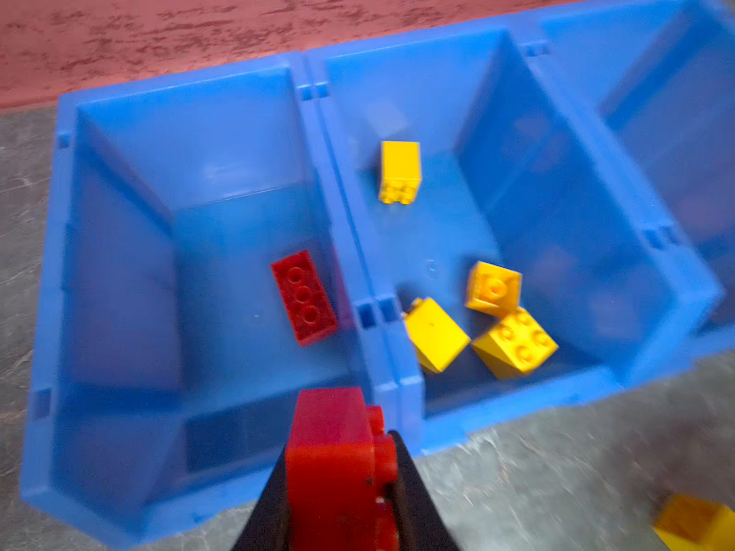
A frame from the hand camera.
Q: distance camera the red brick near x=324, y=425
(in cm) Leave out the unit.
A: 8.3
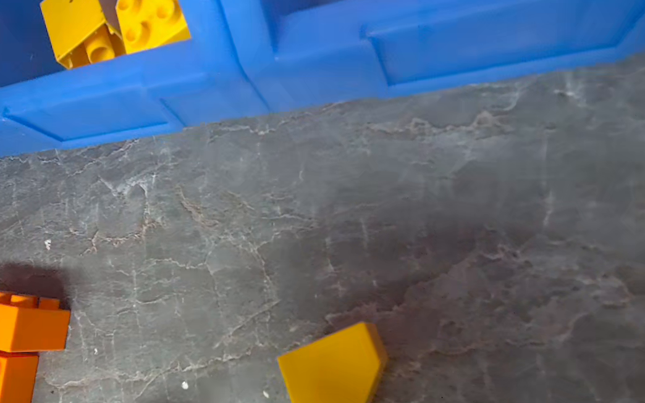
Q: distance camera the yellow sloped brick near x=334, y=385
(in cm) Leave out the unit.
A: 12.9
